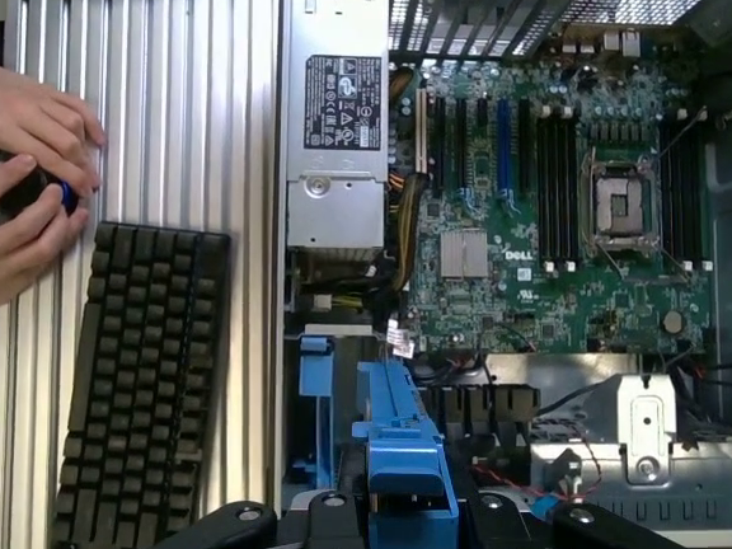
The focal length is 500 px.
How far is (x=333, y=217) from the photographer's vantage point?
0.328 m

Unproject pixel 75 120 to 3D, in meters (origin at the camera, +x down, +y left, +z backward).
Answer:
(-0.143, 0.269, -0.455)

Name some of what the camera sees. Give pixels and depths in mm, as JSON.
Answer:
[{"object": "blue carrier", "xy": [403, 447], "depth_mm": 110}, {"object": "keyboard", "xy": [146, 376], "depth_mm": 444}]

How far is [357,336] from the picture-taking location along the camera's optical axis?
339 millimetres

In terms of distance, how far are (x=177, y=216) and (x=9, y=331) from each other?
0.197 m

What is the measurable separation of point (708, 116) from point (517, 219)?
0.213 metres

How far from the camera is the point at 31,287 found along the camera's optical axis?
1.574 feet

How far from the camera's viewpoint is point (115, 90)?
1.615 ft

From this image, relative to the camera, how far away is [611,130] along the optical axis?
489 mm

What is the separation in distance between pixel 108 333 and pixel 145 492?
0.145 m

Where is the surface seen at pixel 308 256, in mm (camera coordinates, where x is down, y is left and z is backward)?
(-13, 41, -358)

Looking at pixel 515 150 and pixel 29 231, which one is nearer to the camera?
pixel 29 231

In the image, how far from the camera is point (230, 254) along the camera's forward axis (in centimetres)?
48.7

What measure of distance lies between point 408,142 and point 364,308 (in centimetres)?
17.4

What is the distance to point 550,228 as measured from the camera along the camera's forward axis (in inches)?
18.99

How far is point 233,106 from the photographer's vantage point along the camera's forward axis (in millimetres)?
496

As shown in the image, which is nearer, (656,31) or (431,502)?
(431,502)

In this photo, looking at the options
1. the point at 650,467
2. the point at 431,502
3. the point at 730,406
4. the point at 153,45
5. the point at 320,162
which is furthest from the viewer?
the point at 153,45
